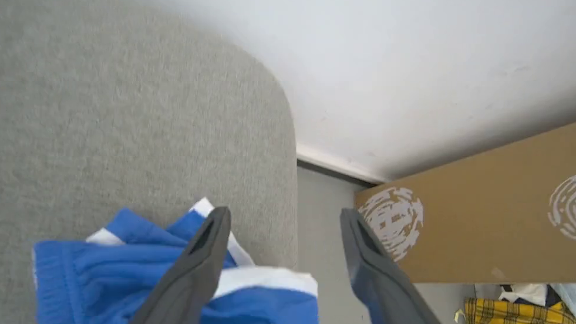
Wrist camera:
lens-to-brown cardboard box at column 528, row 220 distance - 19.5 inches
depth gap the point at column 285, row 26 vs the point at column 266, row 191 - 3.3 inches
larger camera distance the point at column 6, row 171 or the point at column 514, row 3 - the point at column 514, row 3
d(the brown cardboard box at column 528, row 220, the point at column 485, row 216) - 2.7 inches
Euclidean the point at column 514, row 3–the point at column 155, row 227 - 17.4 inches
the point at column 485, row 216 vs the point at column 155, row 227 closest - the point at column 155, row 227
depth reading for the point at column 22, row 265 - 6.1 inches
